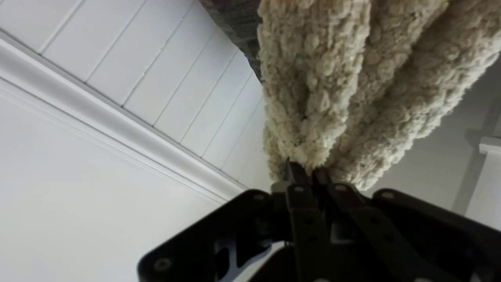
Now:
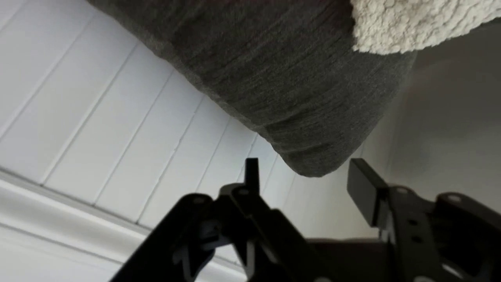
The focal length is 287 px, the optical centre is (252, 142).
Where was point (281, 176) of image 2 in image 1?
[250, 94]
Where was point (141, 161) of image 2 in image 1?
[131, 52]
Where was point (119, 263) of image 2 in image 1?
[105, 137]
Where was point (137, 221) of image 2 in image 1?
[122, 105]
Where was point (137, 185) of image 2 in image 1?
[125, 73]
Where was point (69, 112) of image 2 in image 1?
out of view
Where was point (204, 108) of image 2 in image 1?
[192, 15]
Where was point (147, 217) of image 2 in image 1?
[131, 104]
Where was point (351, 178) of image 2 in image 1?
on the gripper
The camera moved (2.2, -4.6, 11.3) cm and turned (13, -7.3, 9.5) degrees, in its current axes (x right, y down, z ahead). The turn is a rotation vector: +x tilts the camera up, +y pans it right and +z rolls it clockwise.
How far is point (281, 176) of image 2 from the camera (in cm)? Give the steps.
Match in image 1: (250, 94)
Lens distortion: small
With the camera's turn undone = (250, 94) rotated by (-13, 7.3, -9.5) degrees = (284, 157)
Shift in y = 157 - 176 = -19 px
Pixels from centre = 157 - 142 = 15 px
Depth = (focal length * move down - pixels from centre * move ahead) / shift = (287 * (-4.6) - 15 * 11.3) / (-19) = (-1320.2 - 169.5) / (-19) = -1489.7 / (-19) = 78.4 cm
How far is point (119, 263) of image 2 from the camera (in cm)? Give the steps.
Match in image 1: (105, 137)
Lens distortion: small
With the camera's turn undone = (105, 137) rotated by (-13, 7.3, -9.5) degrees = (151, 222)
Shift in y = 222 - 263 = -41 px
Pixels from centre = 222 - 142 = 80 px
Depth = (focal length * move down - pixels from centre * move ahead) / shift = (287 * (-4.6) - 80 * 11.3) / (-41) = (-1320.2 - 904) / (-41) = -2224.2 / (-41) = 54.2 cm
